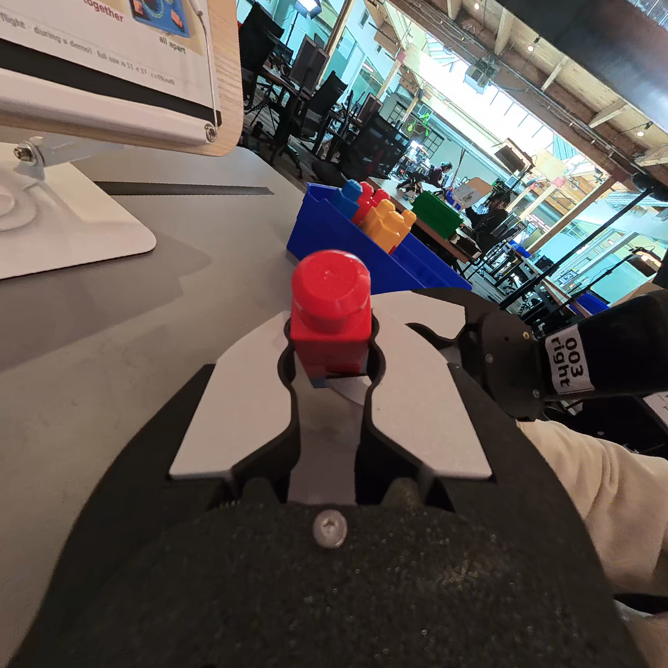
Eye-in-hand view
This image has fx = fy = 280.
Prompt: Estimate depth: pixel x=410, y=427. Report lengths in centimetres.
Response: 7.2 cm

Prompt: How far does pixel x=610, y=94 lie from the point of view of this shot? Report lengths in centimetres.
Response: 419.9 cm

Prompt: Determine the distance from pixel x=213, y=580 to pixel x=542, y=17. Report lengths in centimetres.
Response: 464.4 cm

